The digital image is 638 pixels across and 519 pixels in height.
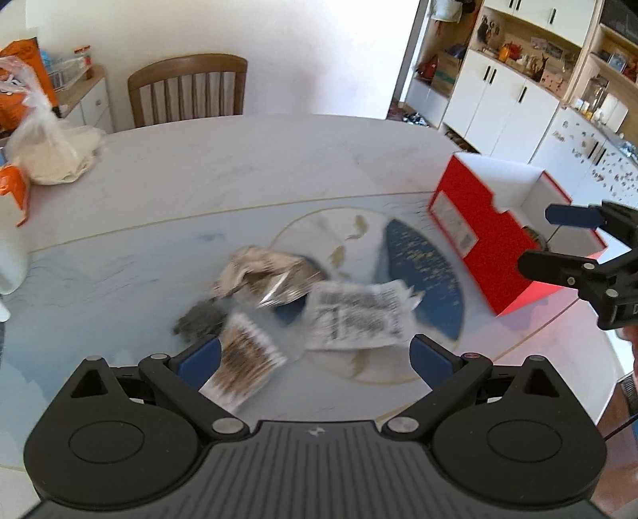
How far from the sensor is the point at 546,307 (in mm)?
368

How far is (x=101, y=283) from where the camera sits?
277 millimetres

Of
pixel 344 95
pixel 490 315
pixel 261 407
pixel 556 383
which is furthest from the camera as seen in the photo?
pixel 344 95

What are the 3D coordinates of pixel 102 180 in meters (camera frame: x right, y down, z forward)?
(-0.350, -0.147, 0.380)

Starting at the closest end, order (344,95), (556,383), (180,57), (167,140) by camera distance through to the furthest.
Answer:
(556,383), (167,140), (180,57), (344,95)

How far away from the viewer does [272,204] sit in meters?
0.395

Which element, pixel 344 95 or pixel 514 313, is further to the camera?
pixel 344 95

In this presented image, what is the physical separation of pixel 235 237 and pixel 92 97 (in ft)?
2.850

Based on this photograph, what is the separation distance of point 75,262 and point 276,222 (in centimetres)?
27.0

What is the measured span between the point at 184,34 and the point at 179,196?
0.782m

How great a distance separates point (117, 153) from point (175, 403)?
546 mm

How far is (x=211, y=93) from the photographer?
3.099 ft

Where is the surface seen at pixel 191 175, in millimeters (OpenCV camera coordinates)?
(-191, -144, 410)

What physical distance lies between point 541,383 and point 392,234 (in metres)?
0.336

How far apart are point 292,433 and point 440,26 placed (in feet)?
10.226

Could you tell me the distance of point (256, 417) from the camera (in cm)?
22.9

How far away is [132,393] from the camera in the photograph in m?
0.082

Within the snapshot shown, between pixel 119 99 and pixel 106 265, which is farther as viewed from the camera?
pixel 119 99

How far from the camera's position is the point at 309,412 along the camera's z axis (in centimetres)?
23.9

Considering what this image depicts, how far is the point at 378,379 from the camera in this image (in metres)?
0.268

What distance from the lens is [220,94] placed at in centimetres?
96.4

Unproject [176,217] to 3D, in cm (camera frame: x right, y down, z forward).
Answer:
(-18.2, -6.9, 35.3)

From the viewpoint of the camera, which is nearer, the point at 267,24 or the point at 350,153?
the point at 350,153
